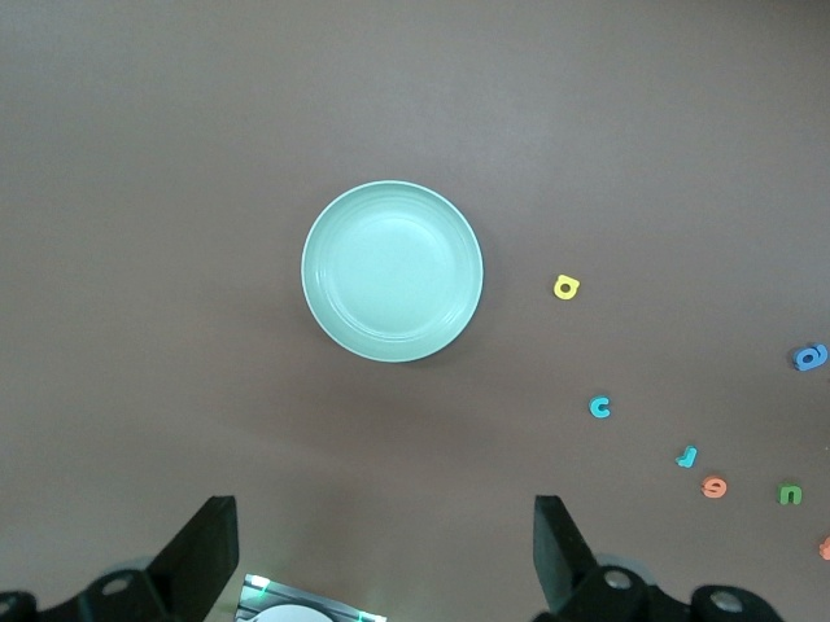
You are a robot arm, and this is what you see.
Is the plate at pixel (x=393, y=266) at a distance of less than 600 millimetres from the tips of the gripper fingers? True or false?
True
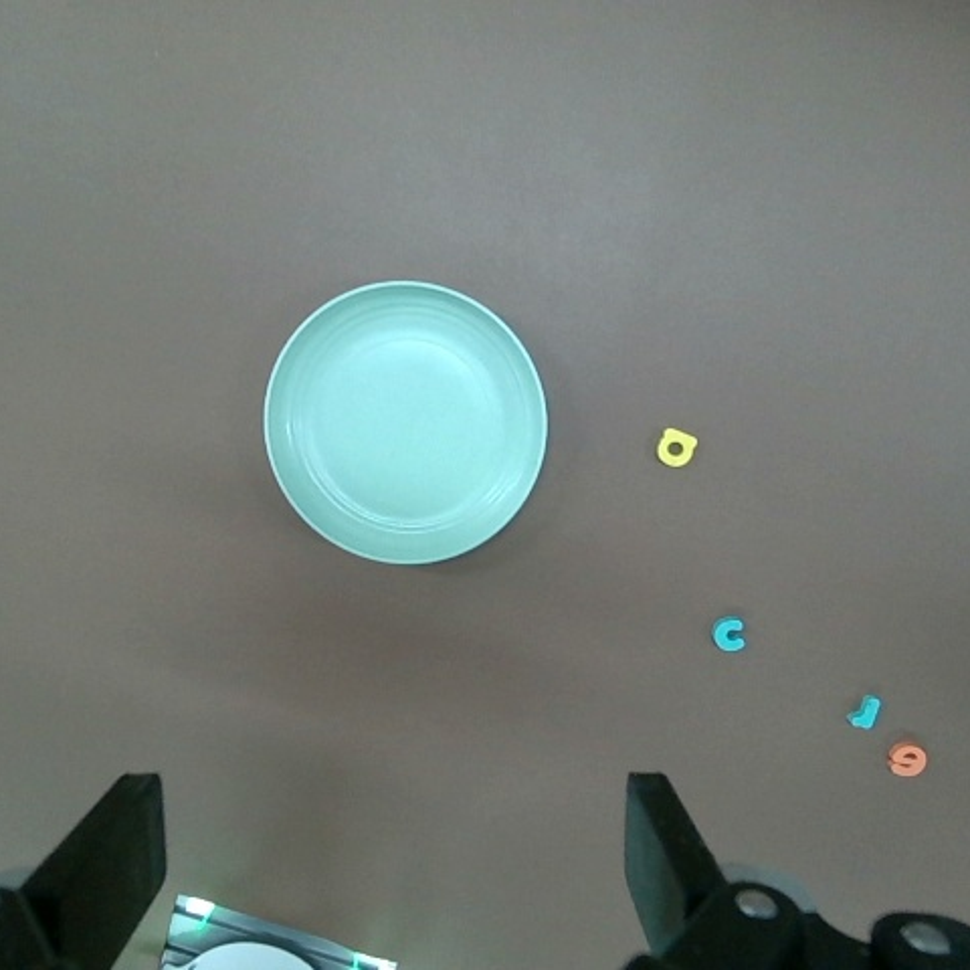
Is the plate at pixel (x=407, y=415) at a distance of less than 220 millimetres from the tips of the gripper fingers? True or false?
False
